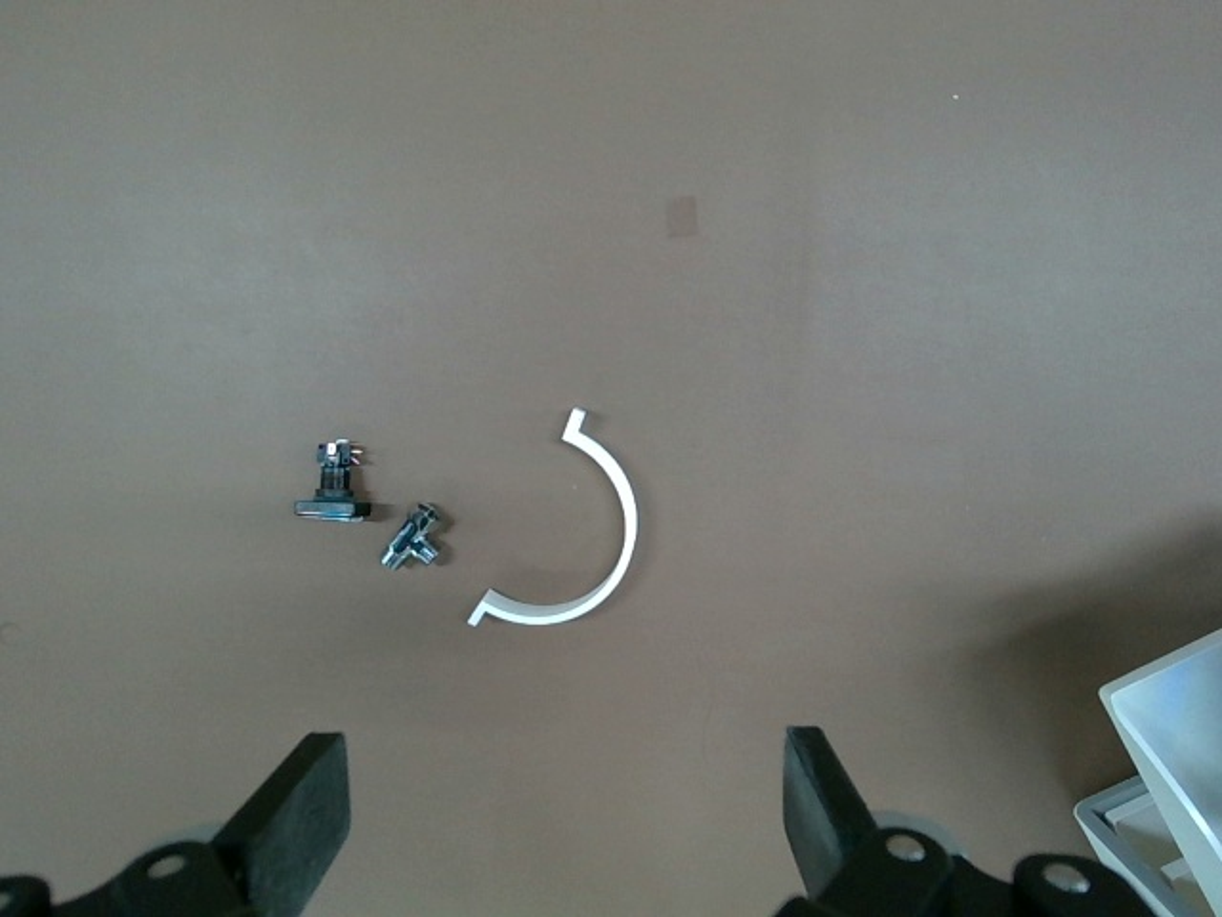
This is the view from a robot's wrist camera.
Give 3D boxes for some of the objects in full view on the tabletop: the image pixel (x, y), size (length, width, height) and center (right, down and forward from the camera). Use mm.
white curved plastic part: [497, 604]; [194, 95, 19]; [-30, 67, 595] mm

